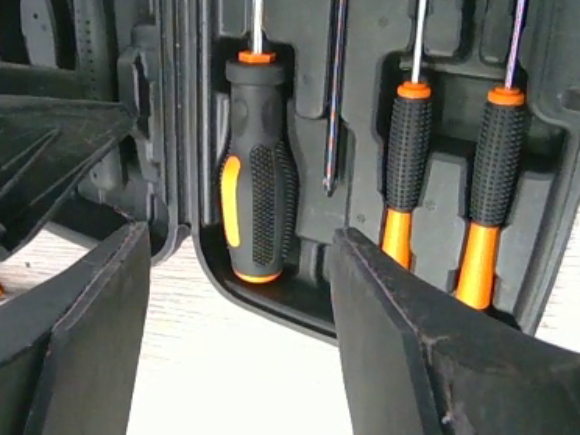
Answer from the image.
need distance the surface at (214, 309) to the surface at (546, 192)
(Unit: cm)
Approximately 18.8 centimetres.
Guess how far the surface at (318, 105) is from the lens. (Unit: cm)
About 22.6 centimetres.
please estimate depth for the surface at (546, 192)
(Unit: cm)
Approximately 19.7 centimetres.
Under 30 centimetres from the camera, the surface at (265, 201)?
yes
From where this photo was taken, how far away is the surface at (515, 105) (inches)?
7.5 inches or so.
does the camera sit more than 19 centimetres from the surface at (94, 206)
yes
